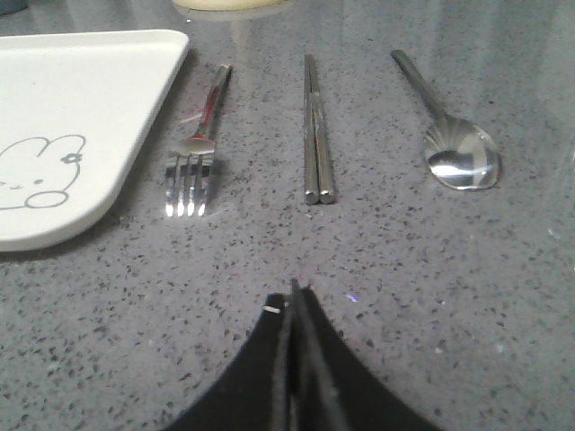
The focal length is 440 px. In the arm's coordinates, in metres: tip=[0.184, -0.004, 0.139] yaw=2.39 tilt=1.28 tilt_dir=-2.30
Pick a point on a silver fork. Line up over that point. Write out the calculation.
Silver fork: at (190, 172)
Where the gripper would land: (305, 392)
Offset right in the picture ≈ -0.055 m
Offset up in the picture ≈ 0.119 m
Picture right, in the arm's axes = (cos(yaw), sin(yaw)) = (cos(2.39), sin(2.39)) = (-0.731, 0.683)
Picture up, in the arm's axes = (-sin(yaw), cos(yaw)) = (-0.683, -0.731)
Move = offset right × picture right + offset up × picture up = -0.055 × (-0.731, 0.683) + 0.119 × (-0.683, -0.731) = (-0.041, -0.125) m
Target = tip + move = (0.184, -0.004) + (-0.041, -0.125) = (0.143, -0.129) m
Distance to move = √((-0.041)² + (-0.125)²) = 0.132 m
Already lined up (within 0.02 m)? 0.132 ≥ 0.02, so no
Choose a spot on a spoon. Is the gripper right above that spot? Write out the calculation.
Spoon: at (462, 154)
Where the gripper would land: (305, 392)
Offset right in the picture ≈ 0.086 m
Offset up in the picture ≈ 0.127 m
Picture right, in the arm's axes = (cos(yaw), sin(yaw)) = (cos(2.39), sin(2.39)) = (-0.731, 0.683)
Picture up, in the arm's axes = (-sin(yaw), cos(yaw)) = (-0.683, -0.731)
Move = offset right × picture right + offset up × picture up = 0.086 × (-0.731, 0.683) + 0.127 × (-0.683, -0.731) = (-0.150, -0.034) m
Target = tip + move = (0.184, -0.004) + (-0.150, -0.034) = (0.034, -0.038) m
Distance to move = √((-0.150)² + (-0.034)²) = 0.154 m
Lined up (within 0.02 m)? 0.154 ≥ 0.02, so no
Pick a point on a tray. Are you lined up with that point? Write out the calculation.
Tray: at (83, 94)
Where the gripper would land: (305, 392)
Offset right in the picture ≈ -0.149 m
Offset up in the picture ≈ 0.224 m
Picture right, in the arm's axes = (cos(yaw), sin(yaw)) = (cos(2.39), sin(2.39)) = (-0.731, 0.683)
Picture up, in the arm's axes = (-sin(yaw), cos(yaw)) = (-0.683, -0.731)
Move = offset right × picture right + offset up × picture up = -0.149 × (-0.731, 0.683) + 0.224 × (-0.683, -0.731) = (-0.044, -0.266) m
Target = tip + move = (0.184, -0.004) + (-0.044, -0.266) = (0.140, -0.270) m
Distance to move = √((-0.044)² + (-0.266)²) = 0.270 m
Lined up (within 0.02 m)? 0.270 ≥ 0.02, so no
